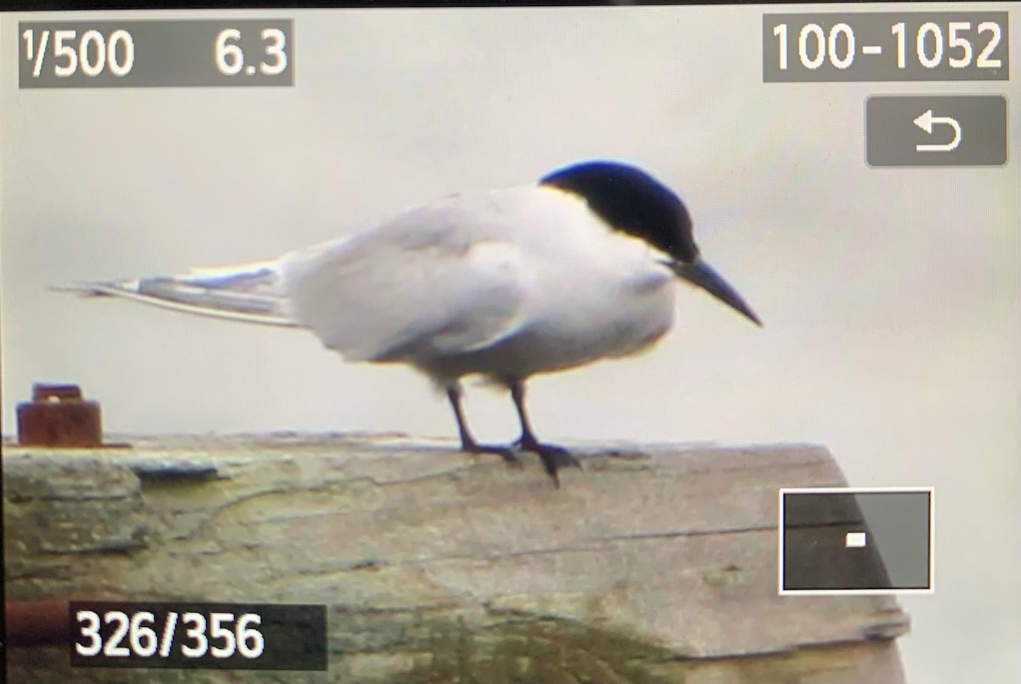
The distance from the camera to the rusty bolt comes out to 0.93 meters.
Relative to the camera, the white bird sits at a depth of 0.91 meters.
The distance from the camera to the spot at (67, 113) is 0.92 meters.
The camera depth at the spot at (352, 470) is 0.92 meters.
The spot at (833, 574) is at a depth of 0.91 meters.
The spot at (446, 414) has a depth from the camera of 0.93 meters.
